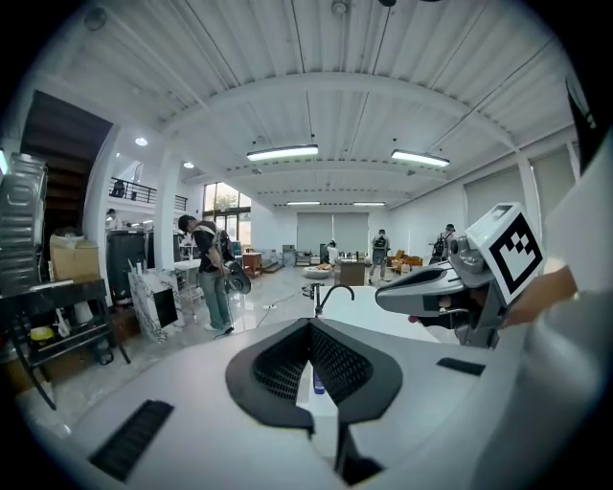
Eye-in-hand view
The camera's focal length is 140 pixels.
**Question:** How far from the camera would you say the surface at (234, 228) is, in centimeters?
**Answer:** 496 centimeters

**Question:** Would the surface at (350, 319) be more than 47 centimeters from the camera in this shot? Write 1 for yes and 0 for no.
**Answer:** 1

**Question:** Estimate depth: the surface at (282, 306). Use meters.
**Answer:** 2.39 meters

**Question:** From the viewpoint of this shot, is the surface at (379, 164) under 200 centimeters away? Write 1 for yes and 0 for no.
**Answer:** 0

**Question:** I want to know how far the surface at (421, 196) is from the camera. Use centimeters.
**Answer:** 398 centimeters

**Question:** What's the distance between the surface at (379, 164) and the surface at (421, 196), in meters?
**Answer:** 2.56 meters

